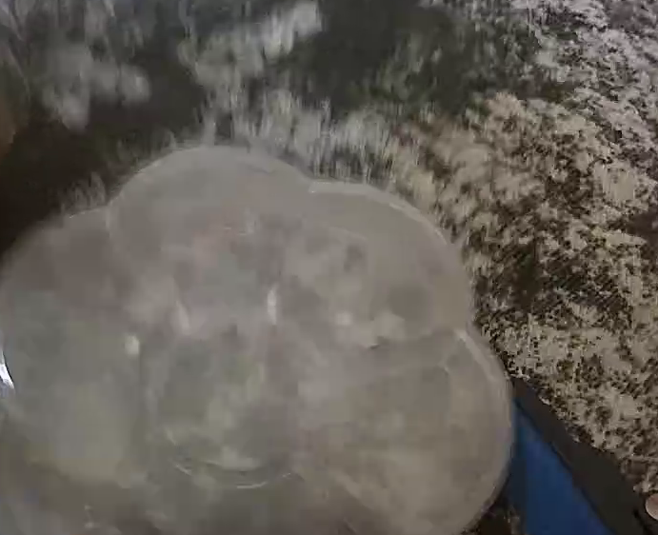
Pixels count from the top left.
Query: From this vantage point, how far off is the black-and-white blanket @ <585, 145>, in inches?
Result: roughly 6 inches
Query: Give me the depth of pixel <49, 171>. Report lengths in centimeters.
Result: roughly 13 centimeters
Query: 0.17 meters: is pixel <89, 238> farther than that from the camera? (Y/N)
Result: N
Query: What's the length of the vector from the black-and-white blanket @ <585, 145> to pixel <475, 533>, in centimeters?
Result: roughly 11 centimeters
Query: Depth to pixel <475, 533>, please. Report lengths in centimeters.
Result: roughly 10 centimeters
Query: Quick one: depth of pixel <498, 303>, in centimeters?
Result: roughly 12 centimeters
